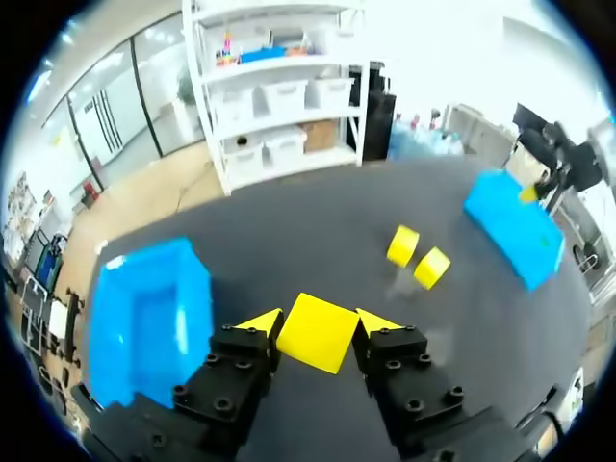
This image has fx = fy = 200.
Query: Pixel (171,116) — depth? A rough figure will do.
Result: Approx. 195 centimetres.
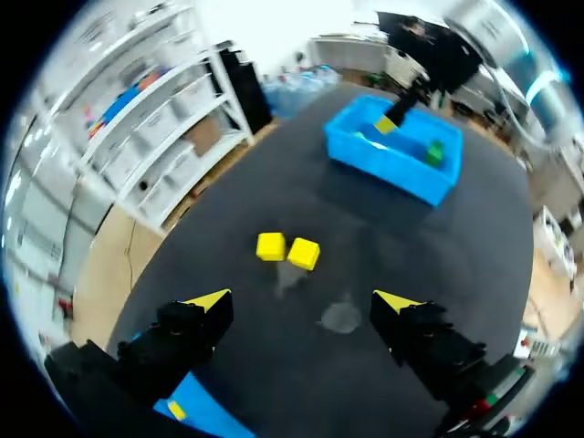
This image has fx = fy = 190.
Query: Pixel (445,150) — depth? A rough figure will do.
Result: Approx. 28 centimetres.
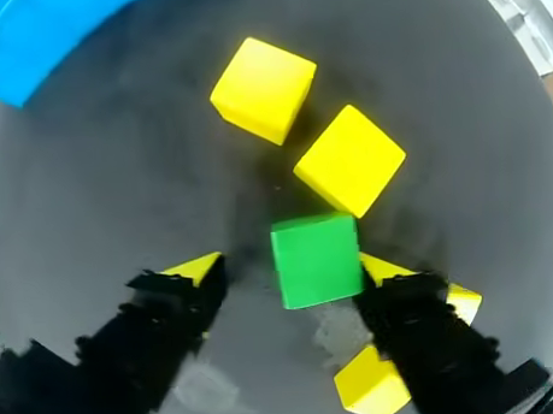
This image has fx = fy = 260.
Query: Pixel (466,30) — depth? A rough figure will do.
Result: Approx. 10 centimetres.
